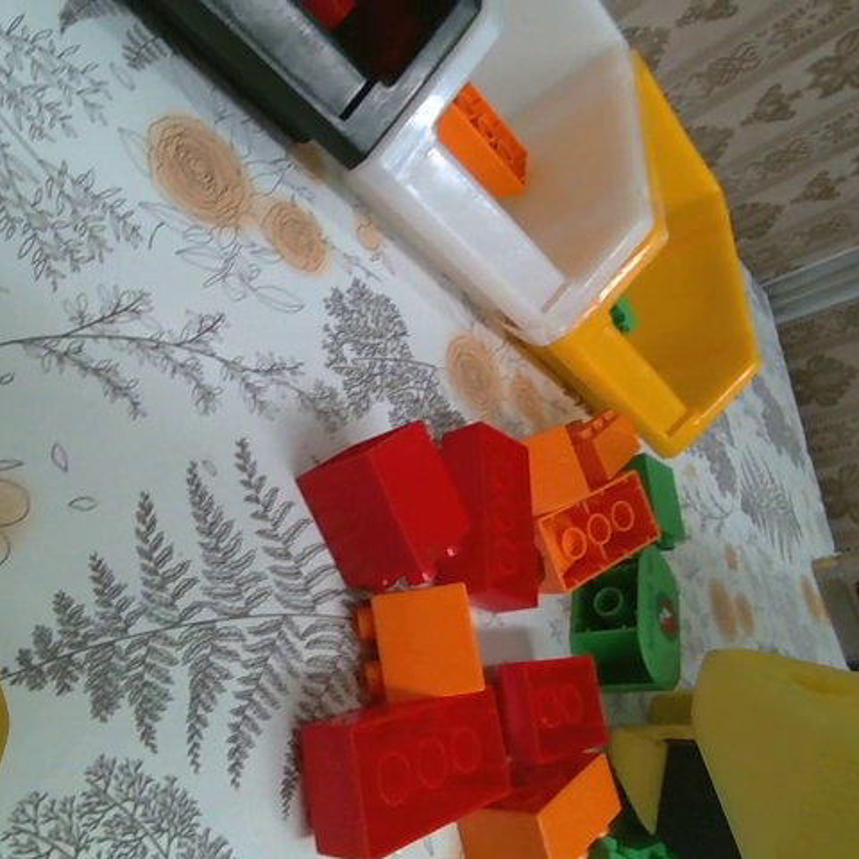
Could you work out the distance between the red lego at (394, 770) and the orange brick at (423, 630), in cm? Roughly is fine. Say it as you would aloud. Four centimetres
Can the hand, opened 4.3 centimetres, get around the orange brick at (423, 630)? Yes
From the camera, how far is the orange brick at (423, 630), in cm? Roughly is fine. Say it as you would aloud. Twenty-one centimetres
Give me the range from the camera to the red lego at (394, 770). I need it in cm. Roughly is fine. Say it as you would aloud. Eighteen centimetres
